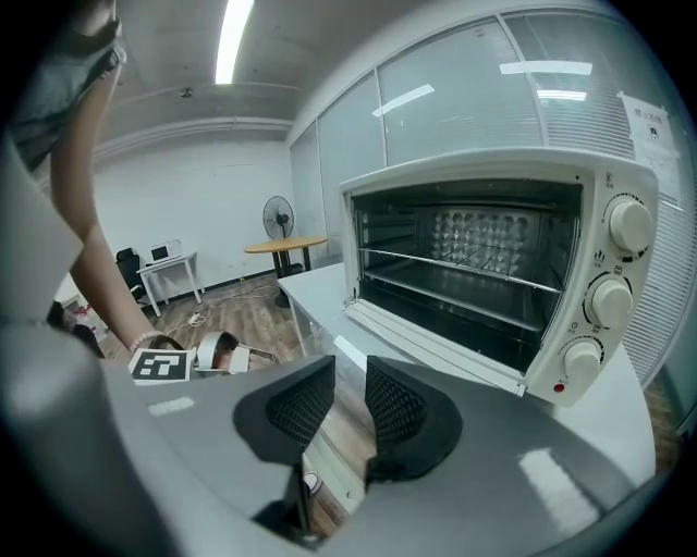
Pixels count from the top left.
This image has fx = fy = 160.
the open oven at pixel (489, 271) camera distance: 31.1 centimeters
the surface at (224, 360) z distance from camera: 15.2 centimeters
the surface at (205, 297) distance from lens: 228.6 centimeters
the surface at (334, 332) depth value: 30.9 centimeters
farther of the surface at (296, 265) and the surface at (433, 382): The surface at (296, 265)
the surface at (298, 156) vs the surface at (343, 133) closest: The surface at (343, 133)
